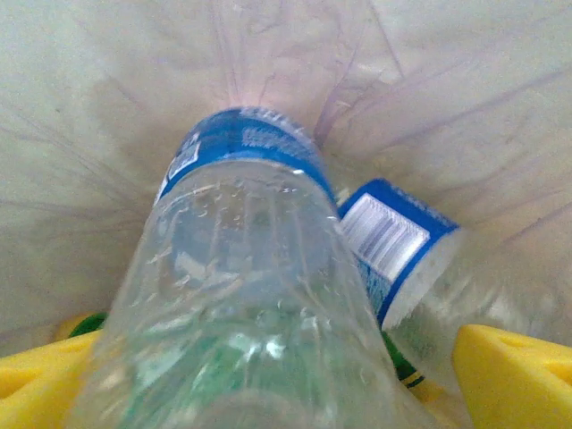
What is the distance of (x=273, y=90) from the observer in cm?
16.0

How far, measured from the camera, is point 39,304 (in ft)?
0.562

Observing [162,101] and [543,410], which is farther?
[162,101]

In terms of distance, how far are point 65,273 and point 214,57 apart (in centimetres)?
13.4

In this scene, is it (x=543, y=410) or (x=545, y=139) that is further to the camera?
(x=545, y=139)

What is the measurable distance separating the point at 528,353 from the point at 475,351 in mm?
12

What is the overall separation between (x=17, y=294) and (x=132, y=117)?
0.096 metres

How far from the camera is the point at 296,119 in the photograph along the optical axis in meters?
0.175

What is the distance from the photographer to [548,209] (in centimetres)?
29.4

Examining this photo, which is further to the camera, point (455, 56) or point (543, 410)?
point (455, 56)

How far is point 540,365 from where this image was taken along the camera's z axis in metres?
0.068

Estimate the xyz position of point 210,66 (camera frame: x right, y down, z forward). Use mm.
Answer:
(-31, -61, 144)

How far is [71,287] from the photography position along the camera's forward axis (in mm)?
189

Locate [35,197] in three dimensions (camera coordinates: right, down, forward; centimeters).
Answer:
(-10.6, -0.7, 14.6)

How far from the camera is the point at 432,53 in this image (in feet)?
0.690

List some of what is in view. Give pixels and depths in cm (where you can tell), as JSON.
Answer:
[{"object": "clear bottle", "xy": [250, 285]}, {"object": "pink liner", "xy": [107, 107], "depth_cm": 14.3}]

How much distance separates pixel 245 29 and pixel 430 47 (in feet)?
0.425

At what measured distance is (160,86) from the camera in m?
0.146
